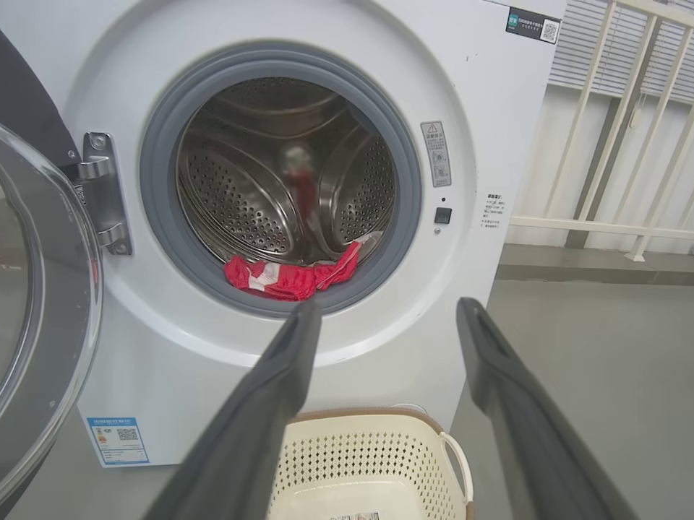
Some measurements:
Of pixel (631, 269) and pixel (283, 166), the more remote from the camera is pixel (631, 269).
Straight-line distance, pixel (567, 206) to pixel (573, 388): 97.6 cm.
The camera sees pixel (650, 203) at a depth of 136.9 cm.
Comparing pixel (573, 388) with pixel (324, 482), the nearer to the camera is pixel (324, 482).
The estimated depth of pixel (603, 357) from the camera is 90.1 cm.
